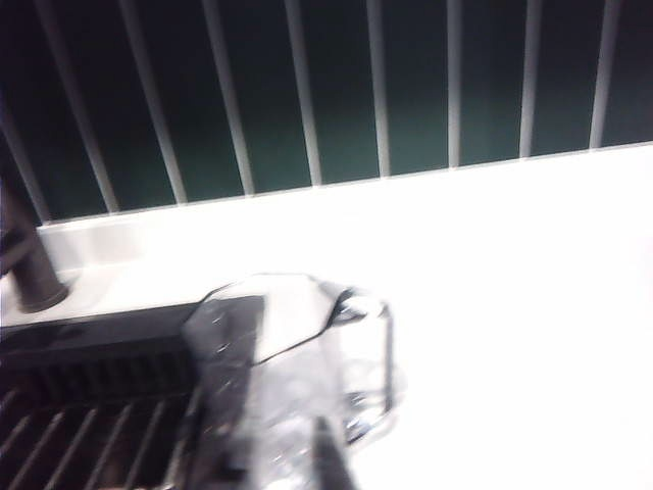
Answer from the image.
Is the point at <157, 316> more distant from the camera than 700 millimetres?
No.
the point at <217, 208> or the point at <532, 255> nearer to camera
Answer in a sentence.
The point at <217, 208> and the point at <532, 255> differ in depth, and the closer of them is the point at <532, 255>.
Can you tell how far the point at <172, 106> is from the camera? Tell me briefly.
The scene depth at the point at <172, 106> is 480 millimetres.
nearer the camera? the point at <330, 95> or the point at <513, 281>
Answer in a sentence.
Weighing the point at <330, 95> against the point at <513, 281> for camera distance, the nearer is the point at <513, 281>.
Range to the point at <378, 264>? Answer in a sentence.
In this image, the depth of the point at <378, 264> is roughly 468 millimetres.
